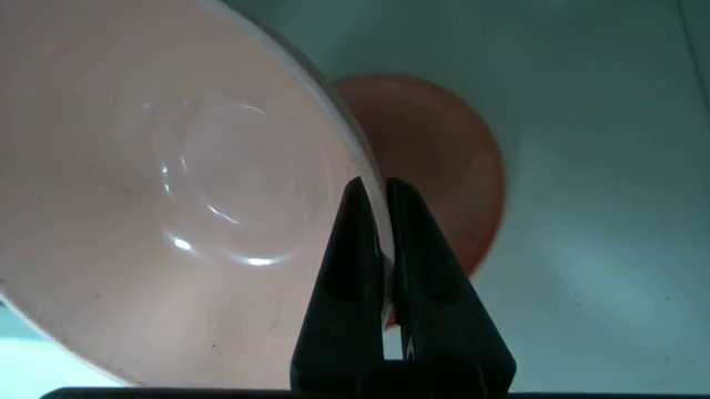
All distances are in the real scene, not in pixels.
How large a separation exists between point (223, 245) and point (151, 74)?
0.09 metres

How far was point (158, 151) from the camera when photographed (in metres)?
0.18

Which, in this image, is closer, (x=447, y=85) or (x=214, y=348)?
(x=214, y=348)

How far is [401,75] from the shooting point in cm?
25.6

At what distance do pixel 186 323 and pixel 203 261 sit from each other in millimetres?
33

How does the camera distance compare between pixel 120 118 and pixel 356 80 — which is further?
pixel 356 80

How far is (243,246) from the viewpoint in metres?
0.20

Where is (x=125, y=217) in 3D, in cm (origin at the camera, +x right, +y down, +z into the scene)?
(-11.8, 1.0, 18.6)

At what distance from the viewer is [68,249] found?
0.565ft

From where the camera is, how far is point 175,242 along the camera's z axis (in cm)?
19.6

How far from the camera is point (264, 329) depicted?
0.17 m

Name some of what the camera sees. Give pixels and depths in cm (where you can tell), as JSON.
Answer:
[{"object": "darker orange-red bowl", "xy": [445, 166]}, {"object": "pink bowl", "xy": [190, 190], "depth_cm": 18.9}]

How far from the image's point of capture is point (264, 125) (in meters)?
0.16

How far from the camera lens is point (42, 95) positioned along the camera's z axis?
0.15 metres

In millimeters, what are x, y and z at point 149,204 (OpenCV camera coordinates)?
(-108, 3, 190)

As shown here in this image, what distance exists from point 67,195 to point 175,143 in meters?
0.06

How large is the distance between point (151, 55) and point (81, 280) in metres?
0.11
